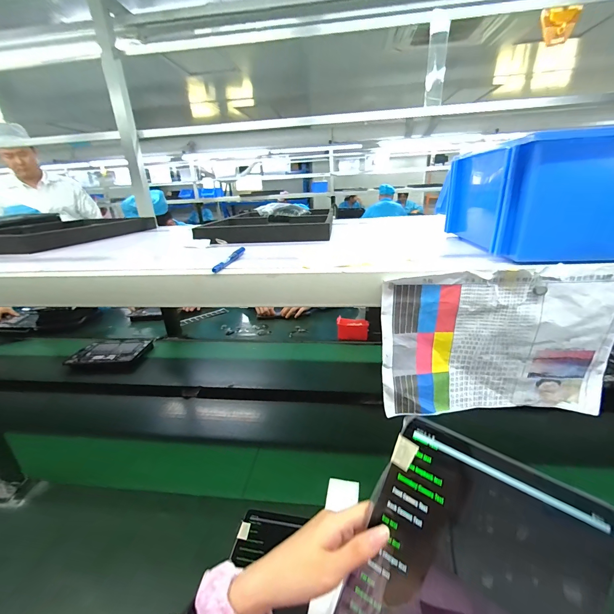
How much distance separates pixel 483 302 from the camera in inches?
15.05

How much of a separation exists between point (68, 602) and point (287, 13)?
225.9 centimetres

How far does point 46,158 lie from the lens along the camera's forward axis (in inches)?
73.25

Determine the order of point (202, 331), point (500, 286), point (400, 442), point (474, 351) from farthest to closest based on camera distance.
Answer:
point (202, 331) → point (474, 351) → point (500, 286) → point (400, 442)

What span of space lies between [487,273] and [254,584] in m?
0.39

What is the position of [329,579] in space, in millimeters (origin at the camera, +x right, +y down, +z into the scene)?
(18, 219, 243)

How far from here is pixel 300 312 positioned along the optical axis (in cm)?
136.9

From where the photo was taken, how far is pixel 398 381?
1.382 feet

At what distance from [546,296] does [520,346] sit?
0.242ft

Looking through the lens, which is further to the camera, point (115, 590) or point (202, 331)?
point (202, 331)

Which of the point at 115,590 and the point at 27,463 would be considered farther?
the point at 27,463

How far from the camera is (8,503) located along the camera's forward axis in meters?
0.54

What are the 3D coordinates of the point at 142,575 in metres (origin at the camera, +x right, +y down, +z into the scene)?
(-0.250, 0.409, 0.460)

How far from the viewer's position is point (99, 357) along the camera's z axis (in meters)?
0.97

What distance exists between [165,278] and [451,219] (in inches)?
19.71

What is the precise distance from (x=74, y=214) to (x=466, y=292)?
6.208 ft

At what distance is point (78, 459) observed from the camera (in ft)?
2.17

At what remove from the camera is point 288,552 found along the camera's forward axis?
10.38 inches

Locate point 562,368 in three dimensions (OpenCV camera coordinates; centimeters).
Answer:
(35.0, 8.4, 41.3)

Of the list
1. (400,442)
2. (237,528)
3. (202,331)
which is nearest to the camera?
(400,442)

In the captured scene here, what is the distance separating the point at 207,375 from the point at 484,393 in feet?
3.09

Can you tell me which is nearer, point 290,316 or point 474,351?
point 474,351

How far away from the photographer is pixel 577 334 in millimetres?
387
